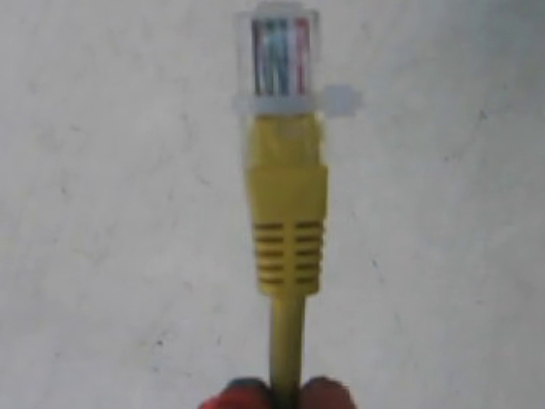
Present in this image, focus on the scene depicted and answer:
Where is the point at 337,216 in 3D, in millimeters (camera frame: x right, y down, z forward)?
(17, 3, 208)

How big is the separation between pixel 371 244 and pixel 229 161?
0.04 m

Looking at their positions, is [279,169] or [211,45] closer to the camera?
[279,169]

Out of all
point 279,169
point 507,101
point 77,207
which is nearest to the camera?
point 279,169

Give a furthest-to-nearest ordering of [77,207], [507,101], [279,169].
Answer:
1. [77,207]
2. [507,101]
3. [279,169]

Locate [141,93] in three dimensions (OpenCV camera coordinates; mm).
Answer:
(-34, -29, 216)

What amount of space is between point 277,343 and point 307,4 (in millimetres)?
117

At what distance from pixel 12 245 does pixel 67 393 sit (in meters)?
0.04

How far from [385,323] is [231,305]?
4.0 cm

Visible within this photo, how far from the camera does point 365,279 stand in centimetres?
20.7

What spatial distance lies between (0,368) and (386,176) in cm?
11.8

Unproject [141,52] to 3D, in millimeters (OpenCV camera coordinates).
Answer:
(-34, -40, 216)

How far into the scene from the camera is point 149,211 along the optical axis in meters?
0.22

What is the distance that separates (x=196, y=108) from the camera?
0.700 ft

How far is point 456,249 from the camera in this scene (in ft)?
0.66

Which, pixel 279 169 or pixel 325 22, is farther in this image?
pixel 325 22

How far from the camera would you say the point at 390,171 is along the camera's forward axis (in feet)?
0.67

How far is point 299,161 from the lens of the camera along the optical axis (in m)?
0.11

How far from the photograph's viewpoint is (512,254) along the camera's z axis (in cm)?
20.0

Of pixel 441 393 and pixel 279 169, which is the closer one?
pixel 279 169

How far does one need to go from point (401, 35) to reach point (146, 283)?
92 millimetres

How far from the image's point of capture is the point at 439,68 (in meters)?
0.20

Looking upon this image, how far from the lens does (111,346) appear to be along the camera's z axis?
0.22m
